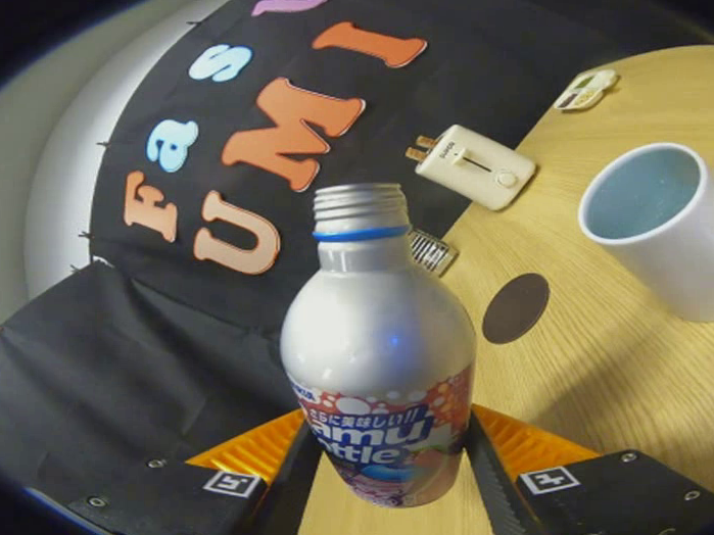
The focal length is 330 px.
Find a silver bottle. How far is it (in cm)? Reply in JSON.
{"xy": [379, 339], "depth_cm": 8.6}
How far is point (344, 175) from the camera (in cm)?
74.1
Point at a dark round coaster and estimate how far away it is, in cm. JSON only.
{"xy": [516, 308], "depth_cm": 29.3}
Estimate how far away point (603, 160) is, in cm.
27.5
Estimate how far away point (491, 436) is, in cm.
10.2
